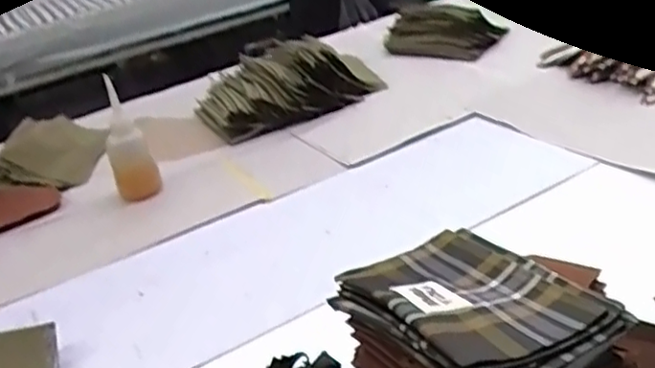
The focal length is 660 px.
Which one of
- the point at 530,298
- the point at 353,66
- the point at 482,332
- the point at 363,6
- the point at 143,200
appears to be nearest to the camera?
the point at 482,332

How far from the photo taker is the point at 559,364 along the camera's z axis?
16.73 inches

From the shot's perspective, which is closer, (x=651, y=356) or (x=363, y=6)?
(x=651, y=356)

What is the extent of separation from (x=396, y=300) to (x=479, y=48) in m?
0.83

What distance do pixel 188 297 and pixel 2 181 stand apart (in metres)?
0.43

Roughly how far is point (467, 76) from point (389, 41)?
188 mm

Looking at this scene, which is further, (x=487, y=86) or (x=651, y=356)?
(x=487, y=86)

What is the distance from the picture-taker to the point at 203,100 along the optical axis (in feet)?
3.68

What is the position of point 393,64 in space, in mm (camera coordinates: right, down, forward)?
(120, -218, 1204)

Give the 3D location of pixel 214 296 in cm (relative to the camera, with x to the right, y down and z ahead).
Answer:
(-13.0, 13.0, 76.5)

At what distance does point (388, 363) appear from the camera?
0.52 metres

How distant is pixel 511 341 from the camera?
44.2cm

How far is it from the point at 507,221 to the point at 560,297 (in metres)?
0.26

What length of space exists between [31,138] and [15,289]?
8.68 inches

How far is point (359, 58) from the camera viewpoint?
1.23m

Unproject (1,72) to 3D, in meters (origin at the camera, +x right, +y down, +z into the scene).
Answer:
(-0.777, -0.266, 1.570)

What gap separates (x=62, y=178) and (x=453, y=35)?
2.410 ft

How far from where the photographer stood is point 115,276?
803mm

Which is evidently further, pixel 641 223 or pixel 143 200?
pixel 143 200

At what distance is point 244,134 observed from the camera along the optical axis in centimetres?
105.7

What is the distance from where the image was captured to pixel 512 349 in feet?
1.43

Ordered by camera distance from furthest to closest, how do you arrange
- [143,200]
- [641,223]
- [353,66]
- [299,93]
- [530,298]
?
[353,66]
[299,93]
[143,200]
[641,223]
[530,298]

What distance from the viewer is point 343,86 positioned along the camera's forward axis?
1.11m
